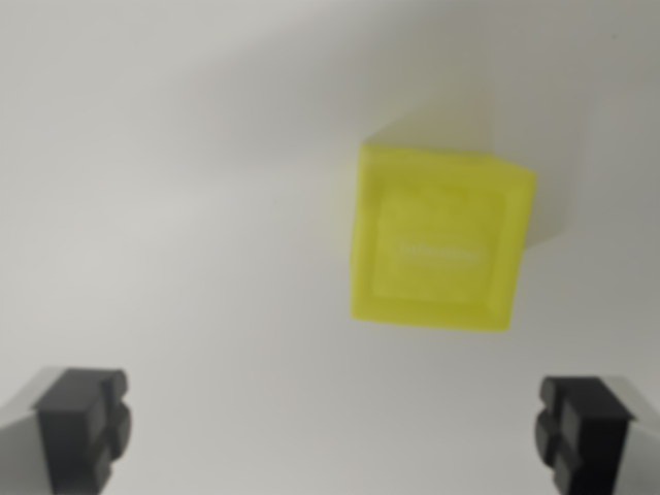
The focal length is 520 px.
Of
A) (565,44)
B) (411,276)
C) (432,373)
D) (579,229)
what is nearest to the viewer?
(411,276)

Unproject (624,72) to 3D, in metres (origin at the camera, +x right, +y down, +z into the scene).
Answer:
(0.109, -0.067, 0.201)

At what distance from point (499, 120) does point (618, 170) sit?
2.10 inches

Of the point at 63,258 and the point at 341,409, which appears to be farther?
the point at 341,409

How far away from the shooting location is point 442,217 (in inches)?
6.47

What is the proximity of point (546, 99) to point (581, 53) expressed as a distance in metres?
0.020

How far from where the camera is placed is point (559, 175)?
213 mm

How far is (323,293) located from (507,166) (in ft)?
0.305

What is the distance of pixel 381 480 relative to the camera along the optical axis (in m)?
0.257

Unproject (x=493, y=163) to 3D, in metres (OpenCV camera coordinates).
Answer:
(0.056, -0.031, 0.187)

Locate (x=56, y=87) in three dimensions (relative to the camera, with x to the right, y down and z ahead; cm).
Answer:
(-10.8, -6.2, 20.2)

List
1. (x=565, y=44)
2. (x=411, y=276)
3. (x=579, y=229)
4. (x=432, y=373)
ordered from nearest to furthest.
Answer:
(x=411, y=276), (x=565, y=44), (x=579, y=229), (x=432, y=373)

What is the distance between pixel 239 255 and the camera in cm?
22.3

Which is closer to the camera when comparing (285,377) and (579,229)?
(579,229)

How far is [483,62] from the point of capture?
0.654ft

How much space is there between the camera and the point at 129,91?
7.98 inches

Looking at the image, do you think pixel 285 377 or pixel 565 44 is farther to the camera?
pixel 285 377

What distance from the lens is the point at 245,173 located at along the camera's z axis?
21.3 centimetres

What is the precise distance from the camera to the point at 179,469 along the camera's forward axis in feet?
0.840

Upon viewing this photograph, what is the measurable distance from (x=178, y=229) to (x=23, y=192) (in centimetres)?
6.4

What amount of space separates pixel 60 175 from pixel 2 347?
0.087 meters

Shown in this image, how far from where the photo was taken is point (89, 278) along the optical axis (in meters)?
0.227

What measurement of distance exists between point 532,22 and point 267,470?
22.8cm
